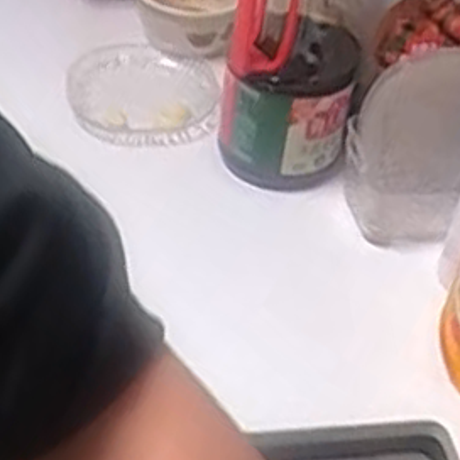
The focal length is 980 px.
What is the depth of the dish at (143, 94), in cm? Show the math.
Edges: (65, 92), (220, 92)
Real size ≈ 14.4 cm
Apparent size = 220 − 65 = 155 px
Distance = focal length × real size / apparent size = 980 × 14.4 / 155 = 91.0 cm
